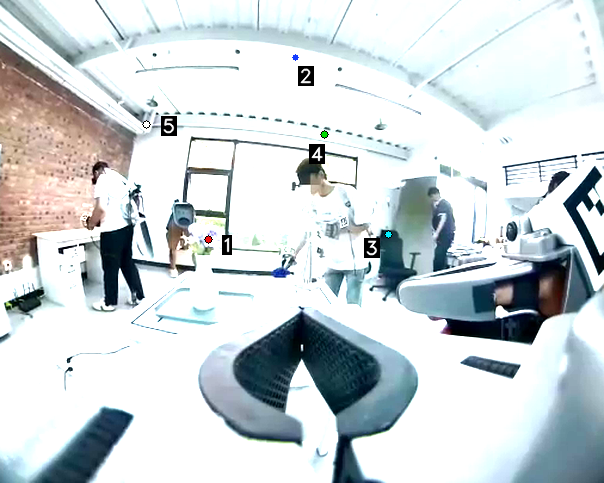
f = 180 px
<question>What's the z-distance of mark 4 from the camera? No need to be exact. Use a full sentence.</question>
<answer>The camera sees mark 4 at a depth of 3.0m.</answer>
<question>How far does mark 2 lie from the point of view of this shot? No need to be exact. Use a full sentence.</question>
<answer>In this image, the depth of mark 2 is roughly 1.3m.</answer>
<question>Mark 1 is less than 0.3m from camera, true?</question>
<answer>No</answer>
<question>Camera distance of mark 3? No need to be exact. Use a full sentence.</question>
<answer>Seen from the camera, mark 3 lies at a depth of 3.0m.</answer>
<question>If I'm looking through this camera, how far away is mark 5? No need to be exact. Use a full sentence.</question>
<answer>The range from the camera to mark 5 is 2.2m.</answer>
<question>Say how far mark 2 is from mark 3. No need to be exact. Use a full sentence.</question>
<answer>The vector from mark 2 to mark 3 has a length of 2.9m.</answer>
